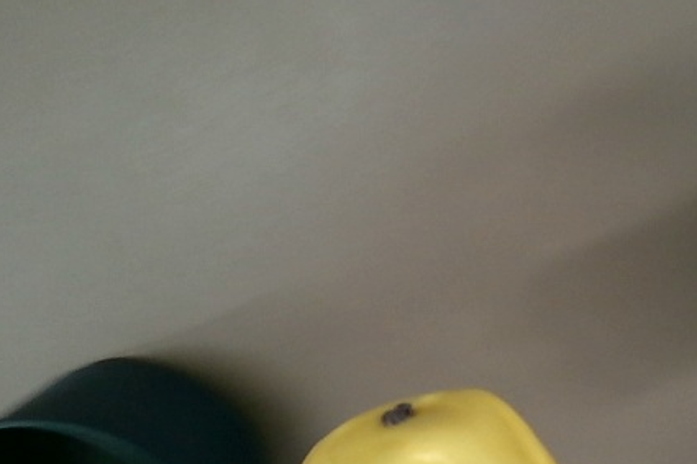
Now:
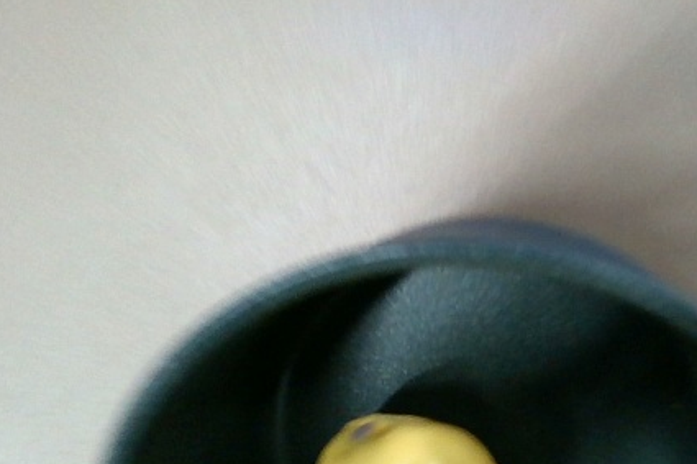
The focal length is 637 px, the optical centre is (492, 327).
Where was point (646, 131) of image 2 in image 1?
[228, 347]
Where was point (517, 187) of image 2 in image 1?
[161, 356]
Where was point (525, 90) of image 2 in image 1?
[167, 313]
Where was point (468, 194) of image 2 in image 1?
[135, 352]
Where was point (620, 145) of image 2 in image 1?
[215, 349]
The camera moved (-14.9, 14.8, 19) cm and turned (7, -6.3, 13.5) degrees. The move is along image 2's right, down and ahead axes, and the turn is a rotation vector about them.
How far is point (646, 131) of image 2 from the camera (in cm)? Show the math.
In image 1: (228, 347)
Lens distortion: small
Without the rotation = (228, 347) rotated by (-7, 6.3, -13.5) degrees = (323, 475)
Disparity in y = 475 - 131 = 344 px
Pixels from centre = 475 - 327 = 148 px
Depth = (focal length · move down - pixels from centre · move ahead) / disparity = (637 · 14.8 - 148 · 19) / 344 = (9427.6 - 2812) / 344 = 6615.6 / 344 = 19.2 cm
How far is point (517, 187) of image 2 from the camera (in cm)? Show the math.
In image 1: (161, 356)
Lens distortion: small
Without the rotation = (161, 356) rotated by (-7, 6.3, -13.5) degrees = (264, 498)
Disparity in y = 498 - 187 = 311 px
Pixels from centre = 498 - 327 = 171 px
Depth = (focal length · move down - pixels from centre · move ahead) / disparity = (637 · 14.8 - 171 · 19) / 311 = (9427.6 - 3249) / 311 = 6178.6 / 311 = 19.9 cm
